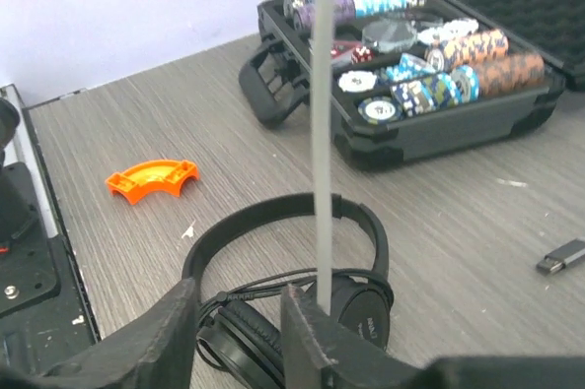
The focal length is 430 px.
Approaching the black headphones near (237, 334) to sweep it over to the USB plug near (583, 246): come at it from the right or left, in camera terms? left
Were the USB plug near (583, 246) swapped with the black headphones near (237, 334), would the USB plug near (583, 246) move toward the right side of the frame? no
